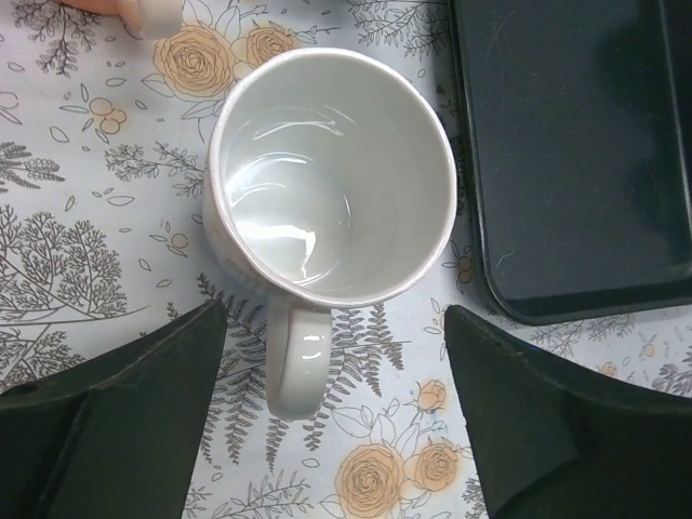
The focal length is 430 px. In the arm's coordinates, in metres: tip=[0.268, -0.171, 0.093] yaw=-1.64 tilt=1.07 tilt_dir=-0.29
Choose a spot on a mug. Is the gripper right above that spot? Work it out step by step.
Mug: at (330, 202)
Where the gripper would land: (333, 314)
Error right in the image: about 0.015 m
Error up in the image: about 0.055 m
Image right, in the arm's axes = (cos(yaw), sin(yaw)) = (cos(-1.64), sin(-1.64)) = (-0.069, -0.998)
Image up, in the arm's axes = (-sin(yaw), cos(yaw)) = (0.998, -0.069)
Move = error right * image right + error up * image up = 0.015 * (-0.069, -0.998) + 0.055 * (0.998, -0.069) = (0.054, -0.019) m
Target = tip + move = (0.268, -0.171) + (0.054, -0.019) = (0.322, -0.190) m
Distance to move = sqrt(0.054^2 + (-0.019)^2) = 0.057 m
Lined up (within 0.02 m)? 0.057 >= 0.02, so no
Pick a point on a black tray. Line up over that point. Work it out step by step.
Black tray: at (575, 89)
Where the gripper would land: (333, 314)
Error right in the image: about 0.207 m
Error up in the image: about 0.167 m
Image right, in the arm's axes = (cos(yaw), sin(yaw)) = (cos(-1.64), sin(-1.64)) = (-0.069, -0.998)
Image up, in the arm's axes = (-sin(yaw), cos(yaw)) = (0.998, -0.069)
Move = error right * image right + error up * image up = 0.207 * (-0.069, -0.998) + 0.167 * (0.998, -0.069) = (0.152, -0.218) m
Target = tip + move = (0.268, -0.171) + (0.152, -0.218) = (0.420, -0.389) m
Distance to move = sqrt(0.152^2 + (-0.218)^2) = 0.266 m
Lined up before moving (within 0.02 m)? 0.266 >= 0.02, so no
